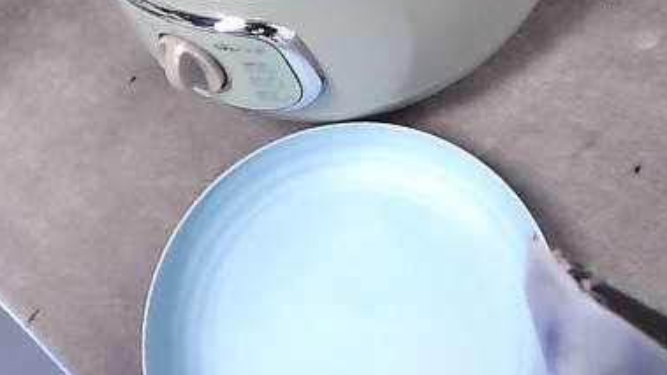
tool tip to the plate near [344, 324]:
26.9 cm
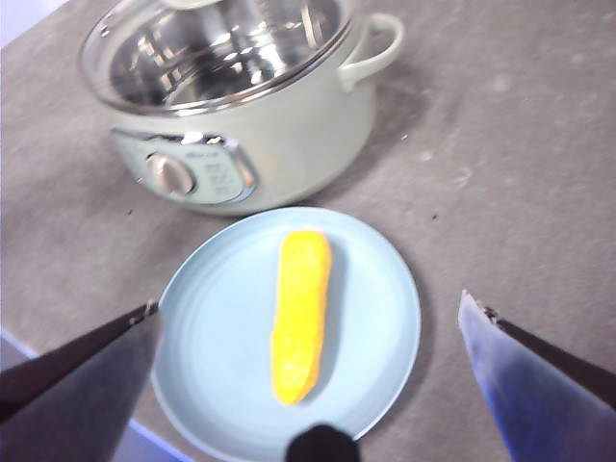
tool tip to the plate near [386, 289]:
20.9 cm
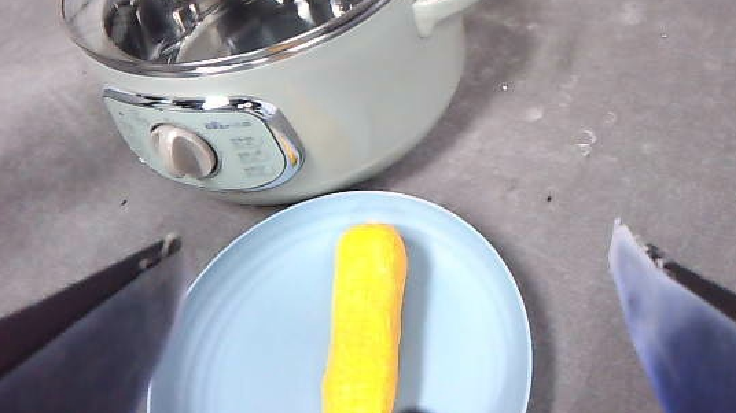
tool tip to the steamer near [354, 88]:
22.0 cm
